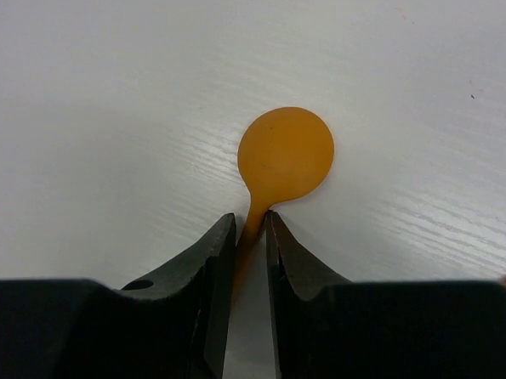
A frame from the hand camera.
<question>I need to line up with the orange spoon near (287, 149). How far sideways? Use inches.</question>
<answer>Something like 0.6 inches right.</answer>
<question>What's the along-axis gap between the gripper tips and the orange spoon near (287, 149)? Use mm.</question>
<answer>15 millimetres or so.</answer>
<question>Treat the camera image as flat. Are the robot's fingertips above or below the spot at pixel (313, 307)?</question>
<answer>The robot's fingertips appear above the spot at pixel (313, 307) in the camera image.</answer>
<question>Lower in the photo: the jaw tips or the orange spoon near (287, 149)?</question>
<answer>In the photo, the jaw tips appear lower than the orange spoon near (287, 149).</answer>
